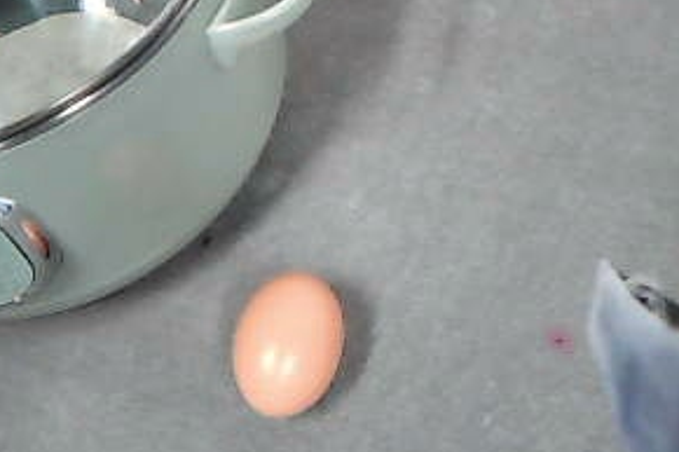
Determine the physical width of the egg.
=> ~4.3 centimeters
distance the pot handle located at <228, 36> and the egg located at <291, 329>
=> ~11.6 centimeters
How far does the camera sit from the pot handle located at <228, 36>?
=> ~39.7 centimeters
